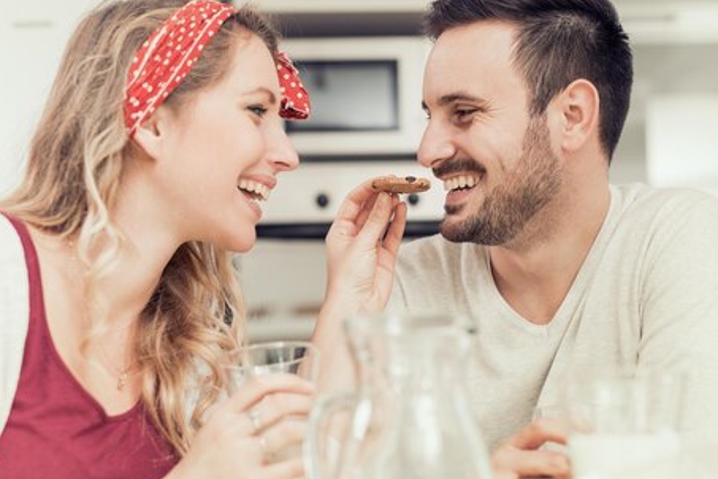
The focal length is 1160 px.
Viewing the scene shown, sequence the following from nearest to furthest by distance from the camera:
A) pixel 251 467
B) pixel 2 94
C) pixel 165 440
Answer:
pixel 251 467 < pixel 165 440 < pixel 2 94

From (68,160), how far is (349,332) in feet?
2.56

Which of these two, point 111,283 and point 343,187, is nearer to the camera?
point 111,283

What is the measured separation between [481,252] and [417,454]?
1185 millimetres

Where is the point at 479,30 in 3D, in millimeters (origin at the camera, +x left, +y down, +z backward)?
(-197, -340, -1894)

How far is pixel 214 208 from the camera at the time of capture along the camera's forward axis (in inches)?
56.7

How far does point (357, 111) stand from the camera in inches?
111

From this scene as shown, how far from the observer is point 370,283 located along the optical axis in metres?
1.70

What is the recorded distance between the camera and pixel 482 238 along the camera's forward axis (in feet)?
5.83

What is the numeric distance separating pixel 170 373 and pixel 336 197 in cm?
139

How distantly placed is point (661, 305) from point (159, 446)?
692mm

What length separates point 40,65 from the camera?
8.42ft

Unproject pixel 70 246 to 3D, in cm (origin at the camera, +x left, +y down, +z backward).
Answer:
(34, 1, -138)

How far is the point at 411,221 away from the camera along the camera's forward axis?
277cm

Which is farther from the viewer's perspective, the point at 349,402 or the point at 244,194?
the point at 244,194

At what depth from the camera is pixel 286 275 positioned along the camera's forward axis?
2802 millimetres

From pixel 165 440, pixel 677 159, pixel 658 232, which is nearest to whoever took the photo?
pixel 165 440

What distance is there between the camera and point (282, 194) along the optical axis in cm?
277

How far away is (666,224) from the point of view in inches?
65.7

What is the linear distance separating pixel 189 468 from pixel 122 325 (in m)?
0.53

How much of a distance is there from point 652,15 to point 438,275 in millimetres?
1336

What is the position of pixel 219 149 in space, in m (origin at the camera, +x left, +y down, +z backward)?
(0.17, -0.11, -1.43)
